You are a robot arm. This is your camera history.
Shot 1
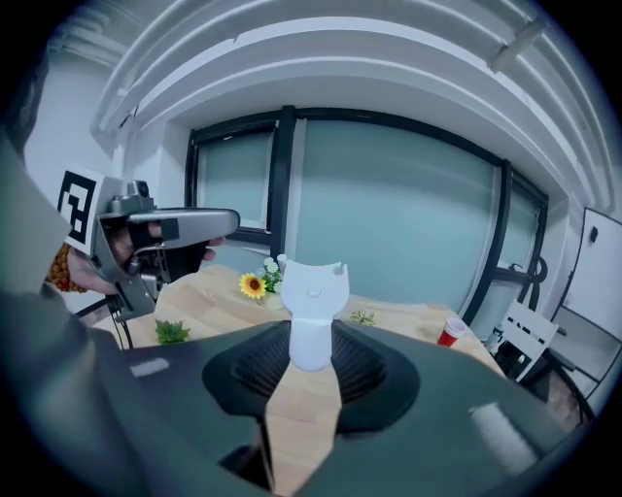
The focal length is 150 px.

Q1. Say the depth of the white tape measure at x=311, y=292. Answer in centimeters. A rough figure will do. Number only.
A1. 11

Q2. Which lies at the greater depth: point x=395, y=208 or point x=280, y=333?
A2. point x=395, y=208

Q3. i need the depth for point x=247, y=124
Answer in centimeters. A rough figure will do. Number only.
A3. 79

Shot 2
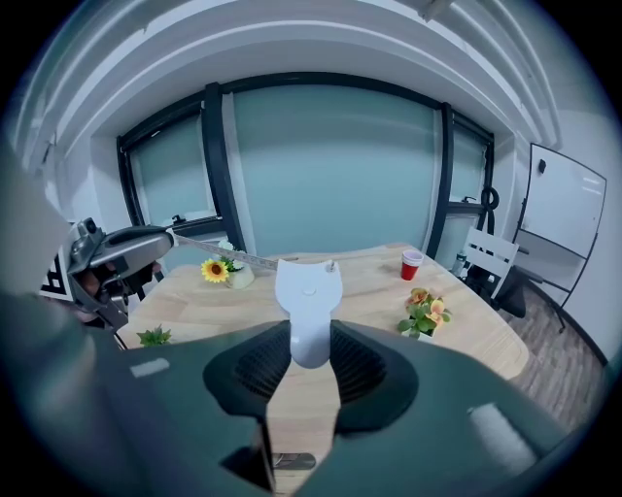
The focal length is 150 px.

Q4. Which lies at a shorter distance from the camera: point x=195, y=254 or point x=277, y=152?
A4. point x=277, y=152

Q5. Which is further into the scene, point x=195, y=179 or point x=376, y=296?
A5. point x=195, y=179

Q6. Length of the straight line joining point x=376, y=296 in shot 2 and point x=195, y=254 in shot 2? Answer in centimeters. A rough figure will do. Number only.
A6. 125

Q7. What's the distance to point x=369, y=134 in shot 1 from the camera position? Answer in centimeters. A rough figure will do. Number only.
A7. 76

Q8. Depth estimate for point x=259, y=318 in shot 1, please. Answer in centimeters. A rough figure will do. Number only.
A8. 46

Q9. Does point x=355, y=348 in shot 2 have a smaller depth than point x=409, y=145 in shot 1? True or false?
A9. True.

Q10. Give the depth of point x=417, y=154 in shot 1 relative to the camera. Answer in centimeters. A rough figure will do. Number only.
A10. 73

